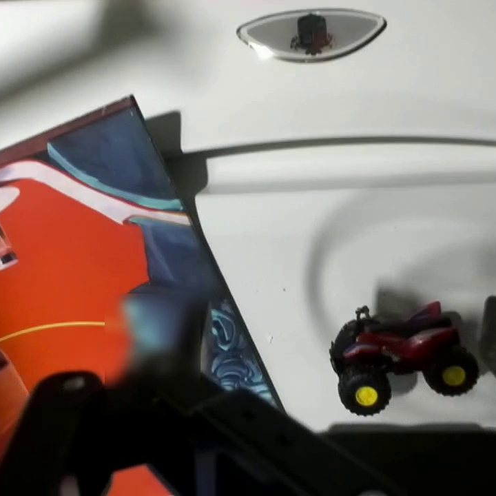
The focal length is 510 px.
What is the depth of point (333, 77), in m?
0.325
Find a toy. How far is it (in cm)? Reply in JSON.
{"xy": [384, 345], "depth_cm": 32.8}
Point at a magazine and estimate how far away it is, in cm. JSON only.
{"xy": [26, 273], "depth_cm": 32.3}
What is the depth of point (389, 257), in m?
0.325
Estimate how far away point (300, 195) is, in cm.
31.8
